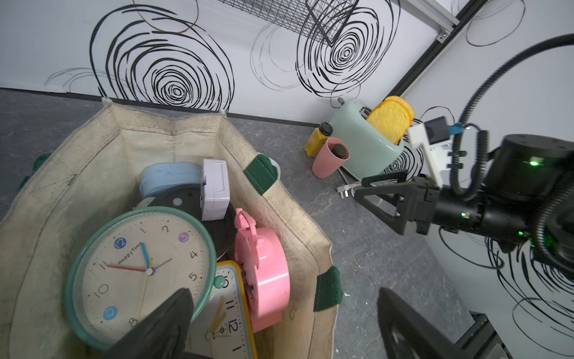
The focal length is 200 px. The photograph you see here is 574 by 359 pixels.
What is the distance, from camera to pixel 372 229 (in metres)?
0.601

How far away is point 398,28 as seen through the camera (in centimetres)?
60.4

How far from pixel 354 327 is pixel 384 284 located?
0.147m

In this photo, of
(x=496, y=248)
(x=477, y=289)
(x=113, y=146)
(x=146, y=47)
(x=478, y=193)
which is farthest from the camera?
(x=477, y=289)

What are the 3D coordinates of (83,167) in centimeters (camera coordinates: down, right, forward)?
(-1.1, -17.9, 17.7)

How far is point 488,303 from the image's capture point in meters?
0.597

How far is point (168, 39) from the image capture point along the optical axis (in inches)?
17.87

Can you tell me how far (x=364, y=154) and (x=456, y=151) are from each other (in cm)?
35.9

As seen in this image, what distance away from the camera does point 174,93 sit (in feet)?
1.788

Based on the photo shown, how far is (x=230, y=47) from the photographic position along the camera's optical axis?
0.507 metres

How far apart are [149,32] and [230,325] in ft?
1.803

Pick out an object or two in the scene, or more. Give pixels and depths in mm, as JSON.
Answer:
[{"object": "yellow bottle", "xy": [317, 140], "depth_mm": 608}, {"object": "pink cup", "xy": [329, 159], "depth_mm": 554}]

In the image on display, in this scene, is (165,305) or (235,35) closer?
(165,305)

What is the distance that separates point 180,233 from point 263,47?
0.496 meters

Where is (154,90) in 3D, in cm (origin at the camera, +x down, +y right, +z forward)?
(-22.2, -33.9, 52.1)

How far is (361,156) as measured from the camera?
0.627 metres

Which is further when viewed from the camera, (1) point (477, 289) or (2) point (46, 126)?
(1) point (477, 289)

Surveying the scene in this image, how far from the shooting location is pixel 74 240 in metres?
0.181
